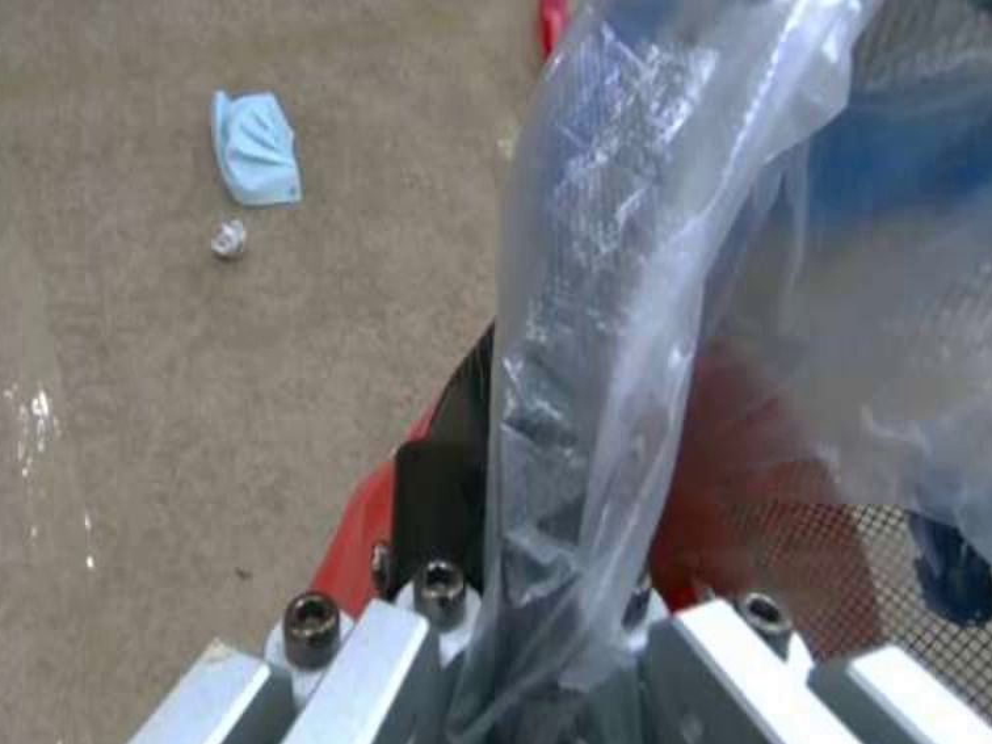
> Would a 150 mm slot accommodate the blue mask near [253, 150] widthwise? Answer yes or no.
Yes.
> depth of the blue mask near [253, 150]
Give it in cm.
About 64.4 cm from the camera.
